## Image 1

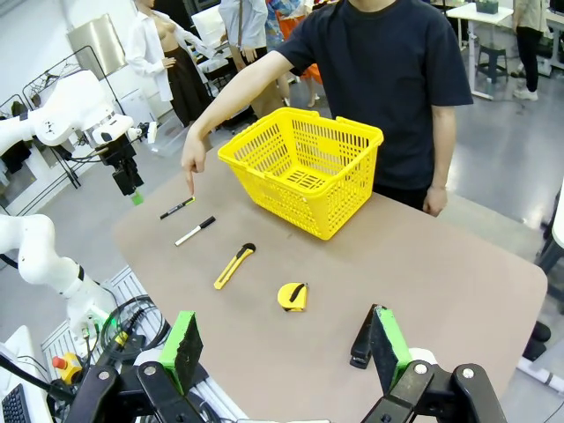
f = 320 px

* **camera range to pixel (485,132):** 2272 mm
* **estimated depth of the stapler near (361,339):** 530 mm
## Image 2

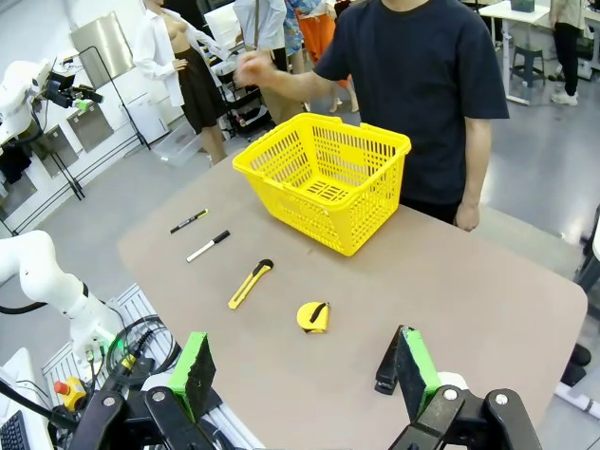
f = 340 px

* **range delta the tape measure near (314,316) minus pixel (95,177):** -3215 mm
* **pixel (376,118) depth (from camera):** 880 mm
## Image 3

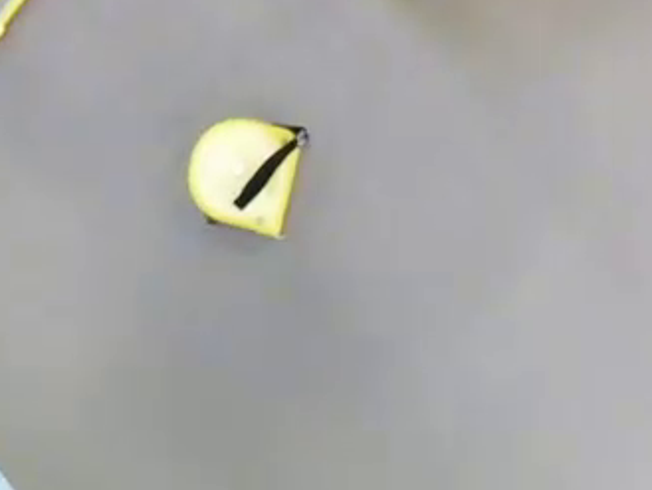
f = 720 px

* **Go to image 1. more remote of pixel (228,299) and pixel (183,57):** pixel (183,57)
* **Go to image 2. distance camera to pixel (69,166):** 3590 mm
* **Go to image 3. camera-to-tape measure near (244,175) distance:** 386 mm
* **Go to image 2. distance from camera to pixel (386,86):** 781 mm
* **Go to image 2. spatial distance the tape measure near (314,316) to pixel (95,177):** 4235 mm
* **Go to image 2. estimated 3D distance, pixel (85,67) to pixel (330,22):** 2857 mm
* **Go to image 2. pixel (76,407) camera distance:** 733 mm
